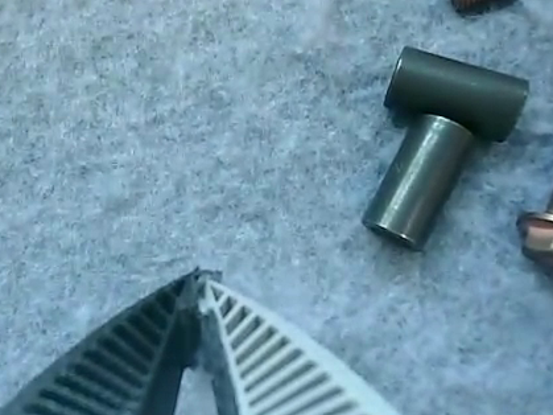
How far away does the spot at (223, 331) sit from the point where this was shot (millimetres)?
114
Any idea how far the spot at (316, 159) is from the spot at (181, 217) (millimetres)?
45
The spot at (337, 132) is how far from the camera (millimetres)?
182
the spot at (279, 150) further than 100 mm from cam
Yes.
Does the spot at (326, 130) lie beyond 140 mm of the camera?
Yes.
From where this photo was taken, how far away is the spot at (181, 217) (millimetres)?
182
